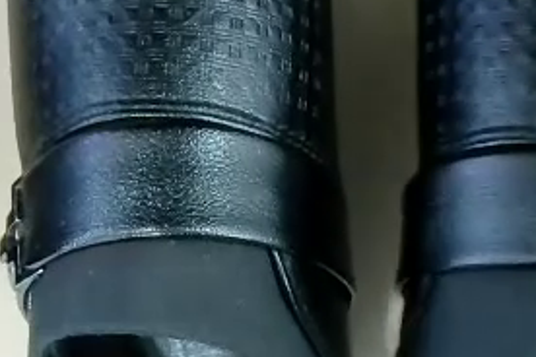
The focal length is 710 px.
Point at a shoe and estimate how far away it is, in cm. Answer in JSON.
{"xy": [175, 243], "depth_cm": 12.4}
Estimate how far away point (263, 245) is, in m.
0.13
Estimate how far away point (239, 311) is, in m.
0.12
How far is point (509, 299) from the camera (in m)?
0.12
